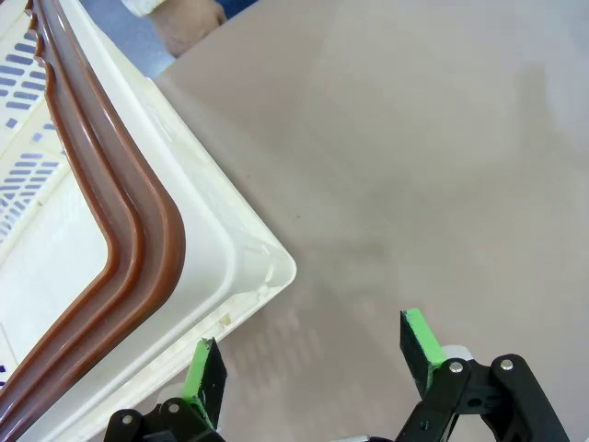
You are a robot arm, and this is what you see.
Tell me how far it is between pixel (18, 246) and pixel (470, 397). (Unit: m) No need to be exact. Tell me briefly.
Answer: Best guess: 0.46 metres.
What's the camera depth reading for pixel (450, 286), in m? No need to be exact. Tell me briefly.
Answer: Depth: 0.26 metres.
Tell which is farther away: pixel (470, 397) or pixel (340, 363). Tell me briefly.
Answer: That's pixel (340, 363).
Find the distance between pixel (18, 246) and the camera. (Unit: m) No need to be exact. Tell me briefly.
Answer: Around 0.31 metres.
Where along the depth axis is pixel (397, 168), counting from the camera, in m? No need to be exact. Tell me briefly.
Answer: It's about 0.27 metres away.
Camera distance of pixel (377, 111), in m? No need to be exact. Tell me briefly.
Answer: About 0.27 metres from the camera.
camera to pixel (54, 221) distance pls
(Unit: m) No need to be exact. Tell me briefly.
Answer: 0.30 metres, roughly.
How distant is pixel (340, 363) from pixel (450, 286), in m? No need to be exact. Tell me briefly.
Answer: It's about 0.11 metres.
